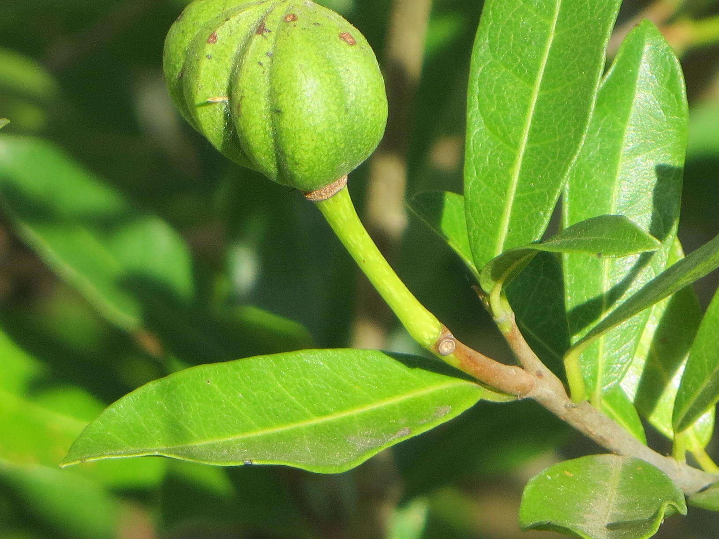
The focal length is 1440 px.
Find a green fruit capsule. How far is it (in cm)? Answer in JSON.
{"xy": [277, 83], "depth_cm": 14.3}
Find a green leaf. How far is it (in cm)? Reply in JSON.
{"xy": [280, 410], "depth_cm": 15.9}
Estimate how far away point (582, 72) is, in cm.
16.4
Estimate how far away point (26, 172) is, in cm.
22.6
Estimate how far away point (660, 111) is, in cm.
17.8
